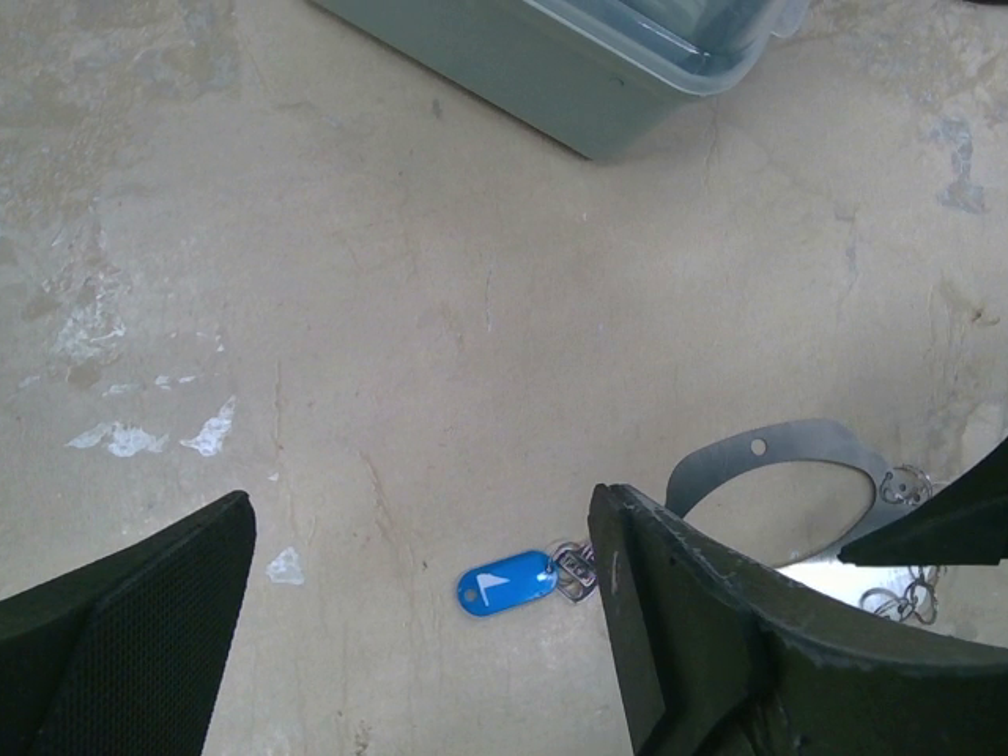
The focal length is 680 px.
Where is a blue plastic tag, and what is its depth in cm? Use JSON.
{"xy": [511, 581], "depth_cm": 31.6}
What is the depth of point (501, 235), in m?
0.337
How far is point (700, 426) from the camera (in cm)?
34.4
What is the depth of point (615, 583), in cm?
13.2
